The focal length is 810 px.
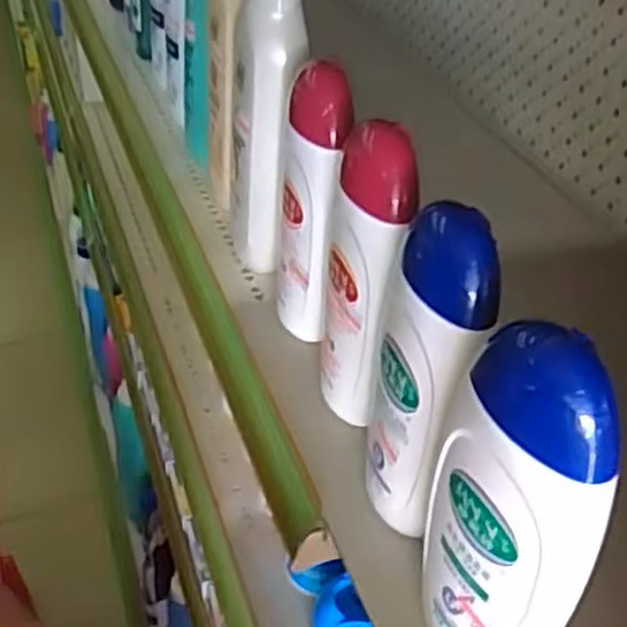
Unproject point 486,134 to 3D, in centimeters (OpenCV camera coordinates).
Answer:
(18.1, -18.8, 84.6)

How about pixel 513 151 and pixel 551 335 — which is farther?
pixel 513 151

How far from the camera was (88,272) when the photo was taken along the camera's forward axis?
5.959ft

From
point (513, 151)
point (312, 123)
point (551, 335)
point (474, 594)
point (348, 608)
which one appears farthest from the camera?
point (513, 151)

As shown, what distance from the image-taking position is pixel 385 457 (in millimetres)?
398

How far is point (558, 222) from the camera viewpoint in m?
0.741

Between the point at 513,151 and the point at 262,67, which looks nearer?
the point at 262,67

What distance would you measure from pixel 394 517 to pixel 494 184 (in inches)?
18.67

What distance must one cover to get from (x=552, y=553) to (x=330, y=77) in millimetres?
286

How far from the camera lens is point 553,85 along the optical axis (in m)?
0.731

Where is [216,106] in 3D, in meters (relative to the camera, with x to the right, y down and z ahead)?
(-0.073, -0.157, 0.617)

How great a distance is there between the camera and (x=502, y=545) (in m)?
0.301

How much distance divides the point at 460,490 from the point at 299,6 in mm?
320

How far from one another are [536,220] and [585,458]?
0.530 meters

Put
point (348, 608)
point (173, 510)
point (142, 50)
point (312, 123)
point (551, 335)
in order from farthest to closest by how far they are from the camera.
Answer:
1. point (173, 510)
2. point (142, 50)
3. point (348, 608)
4. point (312, 123)
5. point (551, 335)

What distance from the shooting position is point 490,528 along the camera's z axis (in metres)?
0.305

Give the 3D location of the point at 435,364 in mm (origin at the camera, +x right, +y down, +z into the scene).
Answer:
(52, 21, 340)

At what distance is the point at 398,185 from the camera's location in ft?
1.326

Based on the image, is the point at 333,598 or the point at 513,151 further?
the point at 513,151

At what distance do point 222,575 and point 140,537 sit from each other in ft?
2.514

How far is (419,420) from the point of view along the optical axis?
0.366 m

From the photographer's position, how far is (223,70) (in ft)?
1.903

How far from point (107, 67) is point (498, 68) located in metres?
0.404
